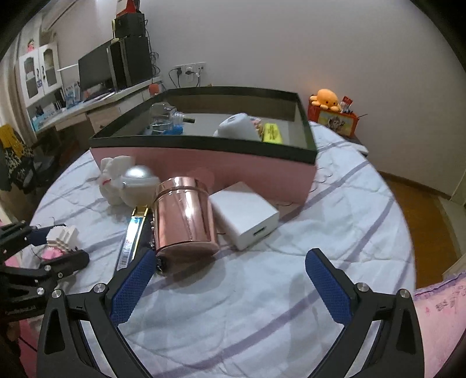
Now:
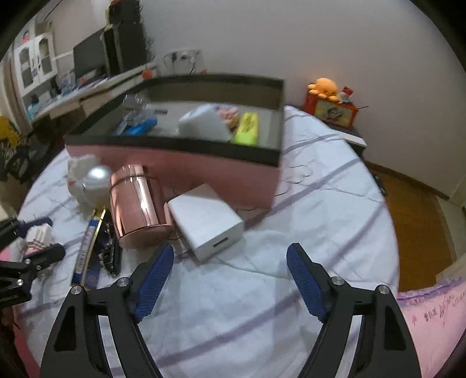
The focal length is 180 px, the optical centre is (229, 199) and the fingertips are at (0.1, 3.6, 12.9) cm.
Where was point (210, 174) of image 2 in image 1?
[247, 172]
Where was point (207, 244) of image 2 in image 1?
[247, 232]
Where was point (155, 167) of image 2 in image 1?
[195, 166]
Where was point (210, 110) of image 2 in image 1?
[246, 118]
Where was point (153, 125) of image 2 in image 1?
[180, 133]
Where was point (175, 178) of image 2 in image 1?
[213, 176]
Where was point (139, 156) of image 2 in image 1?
[179, 157]
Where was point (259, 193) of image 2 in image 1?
[295, 189]
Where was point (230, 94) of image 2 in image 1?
[250, 106]
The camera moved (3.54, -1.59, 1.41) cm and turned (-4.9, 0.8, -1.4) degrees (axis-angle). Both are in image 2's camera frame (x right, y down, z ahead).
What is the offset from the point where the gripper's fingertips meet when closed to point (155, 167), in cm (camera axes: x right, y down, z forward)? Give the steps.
Match in image 1: (195, 166)
Lens distortion: too large to triangulate
Depth ≈ 14.6 cm
Right of the camera ≈ -6.4 cm
Down from the camera ≈ -2.8 cm
Offset = (right, down, depth) - fingertips = (-6.4, -2.8, 14.6) - (0.1, 3.6, 12.9) = (-6.5, -6.4, 1.7) cm
Would the fingertips close on that exact spot? no
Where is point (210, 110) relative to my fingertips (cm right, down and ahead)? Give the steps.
Match in image 1: (246, 118)
Lens distortion: too large to triangulate
Depth ≈ 15.2 cm
Right of the camera ≈ -1.8 cm
Down from the camera ≈ -8.3 cm
Offset = (right, down, depth) - fingertips = (-1.8, -8.3, 15.2) - (0.1, 3.6, 12.9) = (-1.9, -11.9, 2.3) cm
Would the fingertips close on that exact spot? no
